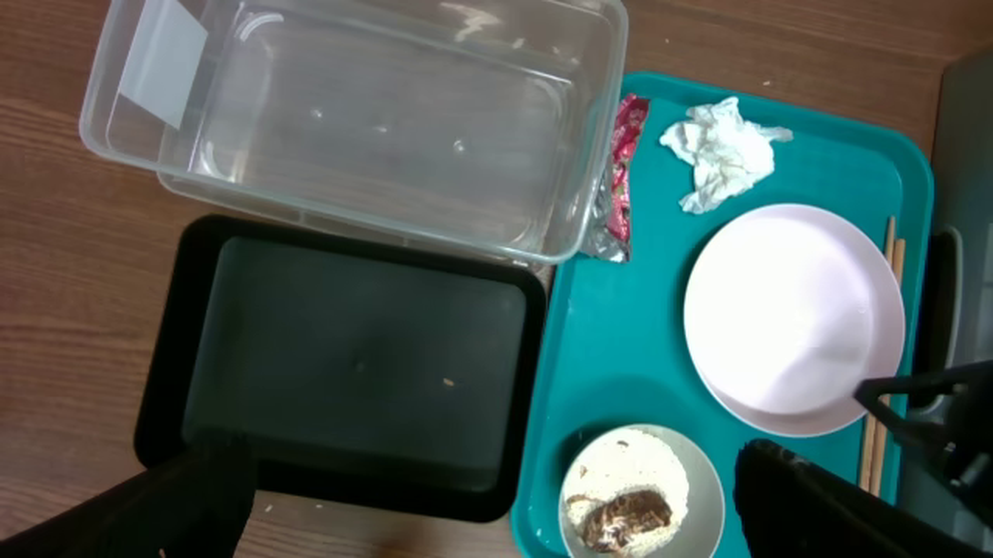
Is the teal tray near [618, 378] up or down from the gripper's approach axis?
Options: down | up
down
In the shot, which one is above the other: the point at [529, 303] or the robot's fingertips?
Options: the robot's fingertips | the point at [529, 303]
the point at [529, 303]
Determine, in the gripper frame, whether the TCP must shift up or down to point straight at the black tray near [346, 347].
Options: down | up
down
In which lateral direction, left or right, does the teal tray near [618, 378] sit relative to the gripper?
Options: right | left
right
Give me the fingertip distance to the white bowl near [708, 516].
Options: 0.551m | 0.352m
0.352m
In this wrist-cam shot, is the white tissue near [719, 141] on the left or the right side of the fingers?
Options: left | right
right
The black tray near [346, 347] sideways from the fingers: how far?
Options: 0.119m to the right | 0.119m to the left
0.119m to the left
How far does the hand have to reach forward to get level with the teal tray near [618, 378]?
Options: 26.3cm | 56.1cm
26.3cm
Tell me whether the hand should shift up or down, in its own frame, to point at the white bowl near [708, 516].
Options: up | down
down
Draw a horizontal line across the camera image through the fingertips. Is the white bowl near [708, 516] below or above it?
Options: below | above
below
